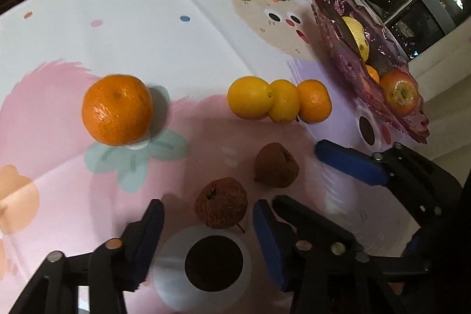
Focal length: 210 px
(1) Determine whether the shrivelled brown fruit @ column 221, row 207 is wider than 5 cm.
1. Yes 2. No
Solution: 2. No
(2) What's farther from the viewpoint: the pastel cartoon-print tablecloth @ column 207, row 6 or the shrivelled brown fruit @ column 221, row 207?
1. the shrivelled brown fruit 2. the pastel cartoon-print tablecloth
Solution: 2. the pastel cartoon-print tablecloth
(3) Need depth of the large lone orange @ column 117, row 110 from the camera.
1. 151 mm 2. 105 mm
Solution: 2. 105 mm
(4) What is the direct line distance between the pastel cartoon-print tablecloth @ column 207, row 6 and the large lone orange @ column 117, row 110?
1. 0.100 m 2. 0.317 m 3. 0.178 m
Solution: 3. 0.178 m
